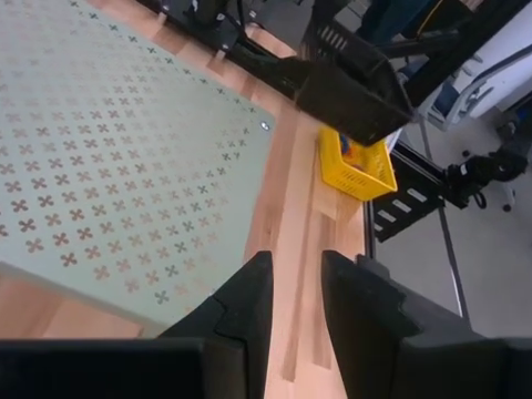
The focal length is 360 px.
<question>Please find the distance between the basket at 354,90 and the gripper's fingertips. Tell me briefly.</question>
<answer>It's 9.6 in.</answer>
